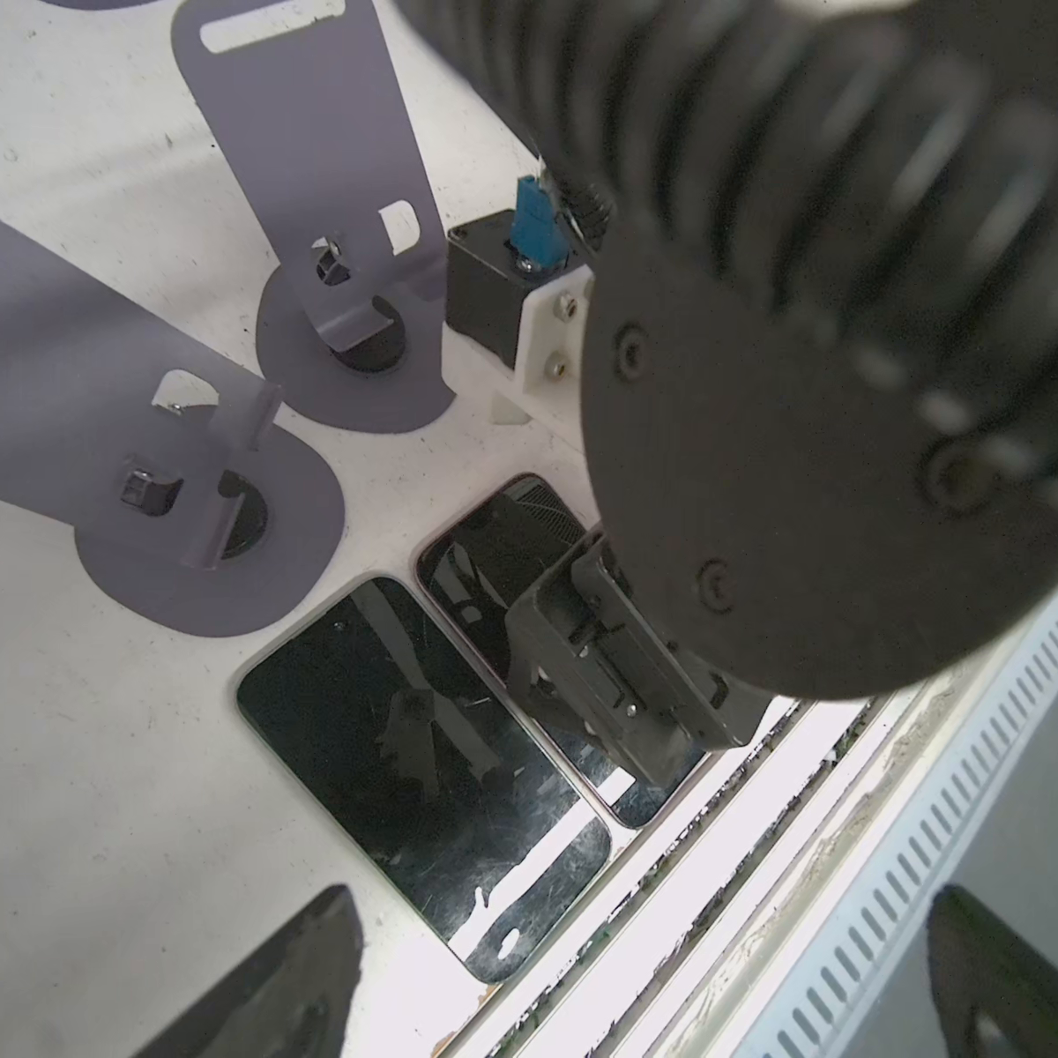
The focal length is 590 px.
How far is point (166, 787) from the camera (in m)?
0.210
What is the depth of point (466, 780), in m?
0.241
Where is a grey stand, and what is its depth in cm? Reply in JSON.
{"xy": [300, 97], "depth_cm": 17.1}
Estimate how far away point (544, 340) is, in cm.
16.3
